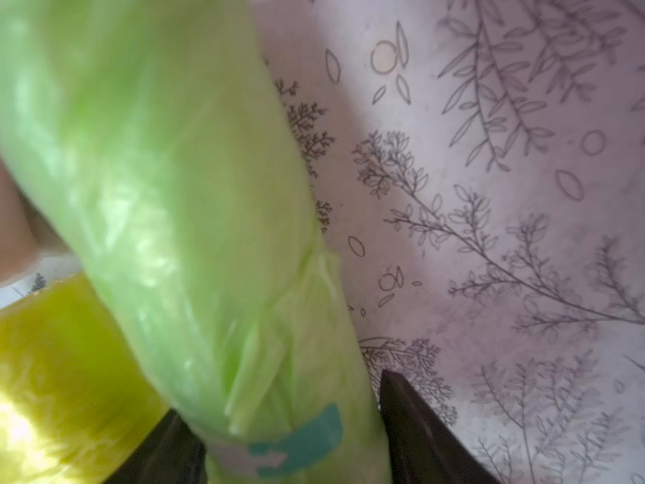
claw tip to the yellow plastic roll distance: 7.6 centimeters.
